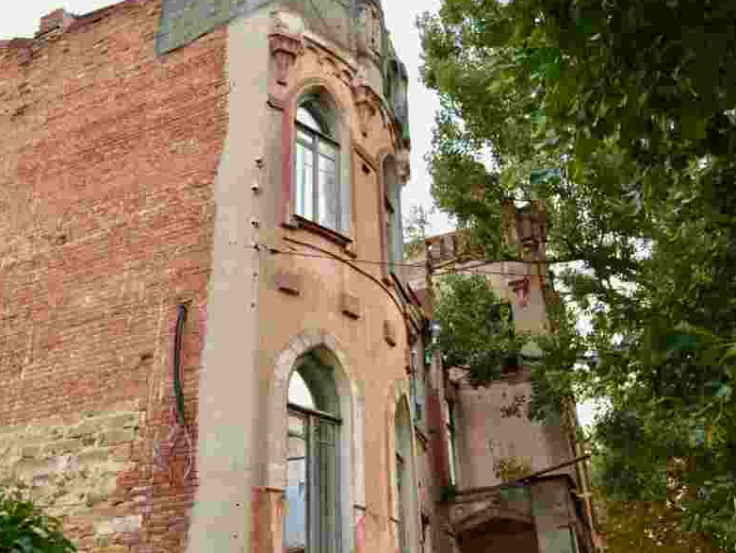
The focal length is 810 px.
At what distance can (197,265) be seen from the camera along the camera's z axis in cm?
987

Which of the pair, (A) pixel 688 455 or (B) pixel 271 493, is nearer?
(B) pixel 271 493

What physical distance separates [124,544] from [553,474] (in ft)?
33.9

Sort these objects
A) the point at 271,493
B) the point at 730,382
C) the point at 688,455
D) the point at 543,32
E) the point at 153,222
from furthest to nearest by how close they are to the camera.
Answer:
the point at 688,455
the point at 153,222
the point at 271,493
the point at 543,32
the point at 730,382

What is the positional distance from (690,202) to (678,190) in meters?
0.22

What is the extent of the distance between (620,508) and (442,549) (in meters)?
9.35

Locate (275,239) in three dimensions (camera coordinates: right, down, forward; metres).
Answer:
(-1.14, -0.46, 10.01)

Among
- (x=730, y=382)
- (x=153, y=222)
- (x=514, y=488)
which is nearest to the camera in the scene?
(x=730, y=382)

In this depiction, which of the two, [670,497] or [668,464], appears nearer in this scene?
[668,464]

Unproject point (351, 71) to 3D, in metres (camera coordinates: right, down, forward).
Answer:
(-0.26, -3.07, 12.19)

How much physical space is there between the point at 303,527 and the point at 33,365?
4.22 metres

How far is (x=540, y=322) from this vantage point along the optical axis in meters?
20.1

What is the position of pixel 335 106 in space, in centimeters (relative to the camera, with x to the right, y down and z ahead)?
(-47, -247, 1184)

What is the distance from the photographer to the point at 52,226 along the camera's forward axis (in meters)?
11.4

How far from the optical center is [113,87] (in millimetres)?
12129

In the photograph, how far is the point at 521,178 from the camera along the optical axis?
11908 millimetres

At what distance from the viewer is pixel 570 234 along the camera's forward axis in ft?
49.6

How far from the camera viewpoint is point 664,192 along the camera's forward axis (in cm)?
643

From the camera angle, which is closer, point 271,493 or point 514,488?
point 271,493

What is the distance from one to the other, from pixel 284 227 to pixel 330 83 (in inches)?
108

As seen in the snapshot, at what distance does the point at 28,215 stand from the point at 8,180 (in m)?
1.00

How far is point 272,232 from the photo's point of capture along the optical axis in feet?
32.9

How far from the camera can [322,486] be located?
9.32 m
